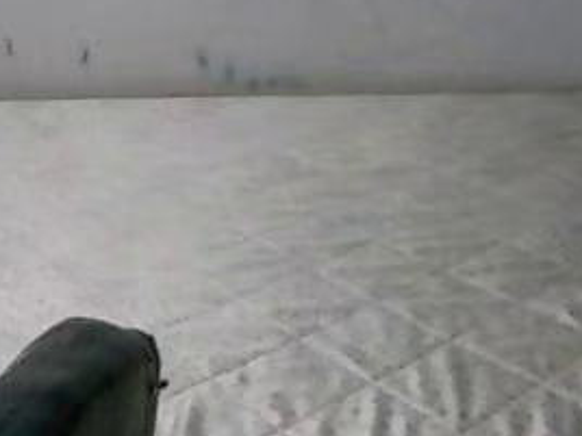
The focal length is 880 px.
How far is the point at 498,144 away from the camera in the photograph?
43.30 inches

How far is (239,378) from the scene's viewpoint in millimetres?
719

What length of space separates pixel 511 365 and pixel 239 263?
0.30 metres

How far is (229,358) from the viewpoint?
74.5cm

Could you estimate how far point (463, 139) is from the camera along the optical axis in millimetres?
1115

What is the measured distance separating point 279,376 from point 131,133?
590 millimetres

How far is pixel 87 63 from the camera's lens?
1.36 m

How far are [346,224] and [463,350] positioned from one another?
9.82 inches

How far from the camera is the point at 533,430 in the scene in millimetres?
637

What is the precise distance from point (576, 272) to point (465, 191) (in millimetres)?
197

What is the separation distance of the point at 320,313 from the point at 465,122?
470 millimetres

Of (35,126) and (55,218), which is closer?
(55,218)

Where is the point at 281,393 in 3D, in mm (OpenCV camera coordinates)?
(-7, 142, 698)

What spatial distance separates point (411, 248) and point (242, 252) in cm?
17.3

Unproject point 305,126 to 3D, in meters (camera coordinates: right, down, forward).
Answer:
(0.020, -0.120, 1.197)

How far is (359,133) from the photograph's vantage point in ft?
3.81

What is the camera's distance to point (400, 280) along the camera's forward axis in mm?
837

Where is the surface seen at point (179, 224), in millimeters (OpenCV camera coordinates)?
(-120, 9, 968)

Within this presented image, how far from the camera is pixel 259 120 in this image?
1224 millimetres

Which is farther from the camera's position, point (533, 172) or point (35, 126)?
point (35, 126)
